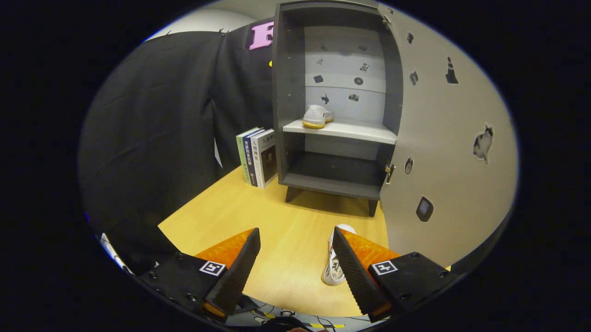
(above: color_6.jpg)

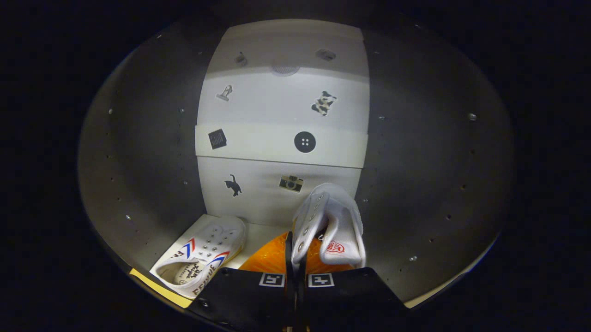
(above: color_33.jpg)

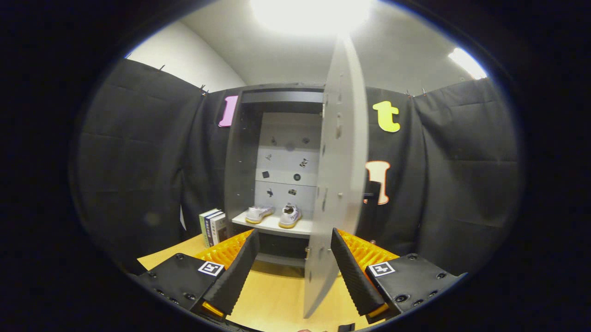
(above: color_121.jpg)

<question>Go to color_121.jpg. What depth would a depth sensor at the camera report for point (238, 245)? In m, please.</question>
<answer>0.109 m</answer>
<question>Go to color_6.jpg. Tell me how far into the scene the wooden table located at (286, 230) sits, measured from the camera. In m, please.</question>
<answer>0.451 m</answer>
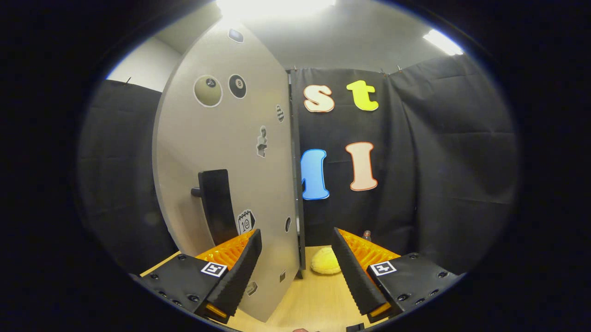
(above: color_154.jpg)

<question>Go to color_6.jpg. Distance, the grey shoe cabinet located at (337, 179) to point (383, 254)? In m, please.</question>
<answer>0.423 m</answer>
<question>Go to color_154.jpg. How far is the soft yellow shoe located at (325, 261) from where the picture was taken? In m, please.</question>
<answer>0.537 m</answer>
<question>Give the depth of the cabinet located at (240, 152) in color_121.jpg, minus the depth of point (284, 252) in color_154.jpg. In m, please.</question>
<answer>0.236 m</answer>
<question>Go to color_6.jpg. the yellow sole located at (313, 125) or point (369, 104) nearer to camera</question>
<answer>the yellow sole located at (313, 125)</answer>
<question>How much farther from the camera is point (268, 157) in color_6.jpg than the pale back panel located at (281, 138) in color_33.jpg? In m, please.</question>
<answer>0.372 m</answer>
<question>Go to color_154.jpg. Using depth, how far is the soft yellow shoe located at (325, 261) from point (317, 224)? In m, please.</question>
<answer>0.335 m</answer>
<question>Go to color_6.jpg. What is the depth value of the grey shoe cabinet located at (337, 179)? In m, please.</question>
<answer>0.497 m</answer>
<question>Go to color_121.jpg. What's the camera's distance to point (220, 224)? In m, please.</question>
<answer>0.645 m</answer>
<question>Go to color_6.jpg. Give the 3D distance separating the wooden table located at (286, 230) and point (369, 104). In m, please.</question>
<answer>0.628 m</answer>
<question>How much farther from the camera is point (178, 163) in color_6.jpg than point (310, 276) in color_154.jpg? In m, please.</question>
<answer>0.246 m</answer>
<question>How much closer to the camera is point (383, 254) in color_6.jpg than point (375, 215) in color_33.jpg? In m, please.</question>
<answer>0.120 m</answer>
